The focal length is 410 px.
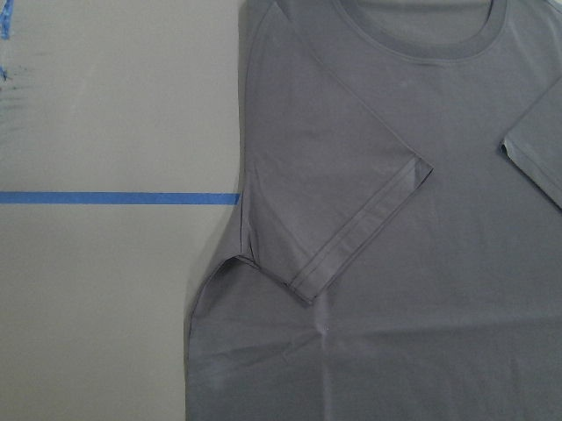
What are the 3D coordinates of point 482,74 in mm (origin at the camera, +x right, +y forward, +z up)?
(205, 416, 141)

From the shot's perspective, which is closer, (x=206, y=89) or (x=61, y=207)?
(x=61, y=207)

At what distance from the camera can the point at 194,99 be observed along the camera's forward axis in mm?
367

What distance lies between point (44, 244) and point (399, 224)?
295 millimetres

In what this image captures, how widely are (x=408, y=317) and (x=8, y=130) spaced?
1.211 ft

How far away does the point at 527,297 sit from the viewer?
1.193 feet

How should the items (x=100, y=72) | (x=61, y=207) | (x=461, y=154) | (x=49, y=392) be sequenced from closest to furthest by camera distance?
(x=49, y=392) < (x=61, y=207) < (x=100, y=72) < (x=461, y=154)

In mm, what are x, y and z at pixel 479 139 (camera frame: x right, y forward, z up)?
(193, 397, 71)

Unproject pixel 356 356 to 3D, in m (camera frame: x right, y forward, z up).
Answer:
(0.061, 0.331, -0.117)

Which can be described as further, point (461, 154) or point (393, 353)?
point (461, 154)

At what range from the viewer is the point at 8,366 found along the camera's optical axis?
0.30 metres

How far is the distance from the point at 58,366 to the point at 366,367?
23.6cm

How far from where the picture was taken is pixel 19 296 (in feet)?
1.01

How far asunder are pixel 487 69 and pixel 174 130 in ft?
1.05

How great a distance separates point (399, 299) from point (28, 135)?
0.34m

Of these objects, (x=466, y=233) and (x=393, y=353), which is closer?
(x=393, y=353)

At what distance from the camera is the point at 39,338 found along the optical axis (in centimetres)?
30.4

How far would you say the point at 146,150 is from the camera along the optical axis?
1.146ft

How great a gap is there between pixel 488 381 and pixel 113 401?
300mm

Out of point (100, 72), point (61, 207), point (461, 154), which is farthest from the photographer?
point (461, 154)

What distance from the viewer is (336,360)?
329 millimetres

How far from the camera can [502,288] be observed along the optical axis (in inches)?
14.27

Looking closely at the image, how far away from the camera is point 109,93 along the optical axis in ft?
1.17
